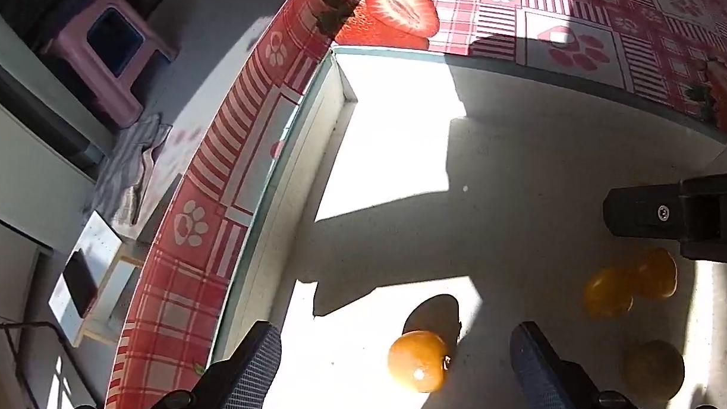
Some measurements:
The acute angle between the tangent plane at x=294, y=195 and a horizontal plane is 89 degrees.
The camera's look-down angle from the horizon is 62 degrees.
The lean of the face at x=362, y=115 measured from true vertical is 89 degrees.
